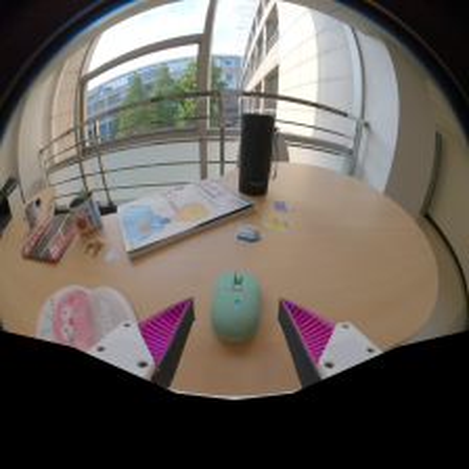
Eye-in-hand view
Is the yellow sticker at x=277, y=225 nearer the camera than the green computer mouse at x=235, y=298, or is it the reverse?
Should be the green computer mouse.

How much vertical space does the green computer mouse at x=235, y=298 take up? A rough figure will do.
It stands 4 cm high.

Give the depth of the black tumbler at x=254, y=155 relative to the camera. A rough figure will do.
Somewhere near 41 cm.

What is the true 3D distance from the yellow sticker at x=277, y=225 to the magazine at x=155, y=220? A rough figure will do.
Just about 25 cm.

